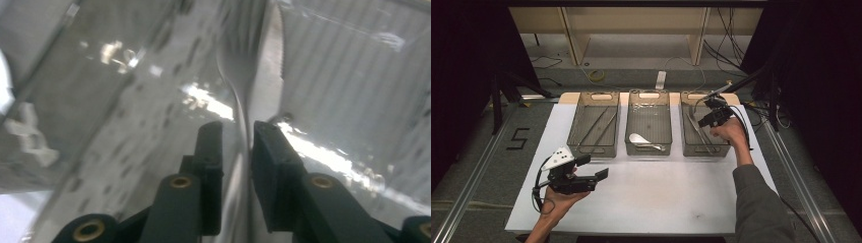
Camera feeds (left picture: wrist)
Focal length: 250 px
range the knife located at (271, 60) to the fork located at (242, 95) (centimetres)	3.5
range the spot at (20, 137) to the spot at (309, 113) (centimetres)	17.6
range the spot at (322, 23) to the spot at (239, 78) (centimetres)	7.7
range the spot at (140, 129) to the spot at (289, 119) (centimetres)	10.2
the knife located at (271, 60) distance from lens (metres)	0.189
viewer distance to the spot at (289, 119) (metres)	0.180
